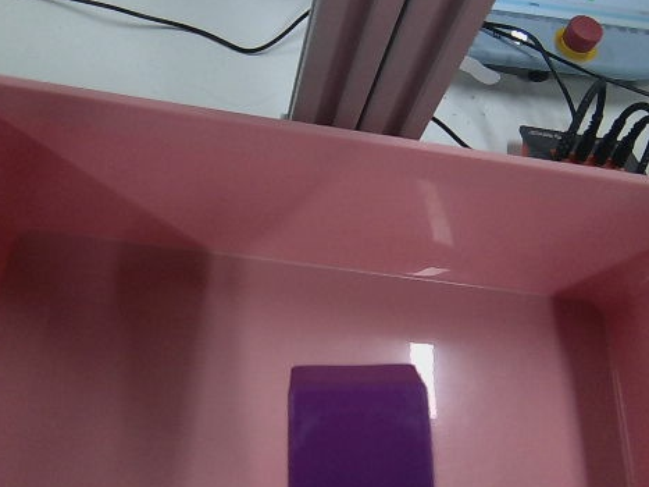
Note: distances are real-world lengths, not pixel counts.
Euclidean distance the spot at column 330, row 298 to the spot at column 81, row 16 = 34.2 cm
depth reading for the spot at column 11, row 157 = 26.1 cm
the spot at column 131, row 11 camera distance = 51.6 cm
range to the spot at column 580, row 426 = 31.4 cm
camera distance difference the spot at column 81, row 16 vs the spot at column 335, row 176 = 24.7 cm
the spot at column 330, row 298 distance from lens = 32.0 cm
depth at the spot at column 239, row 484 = 27.3 cm
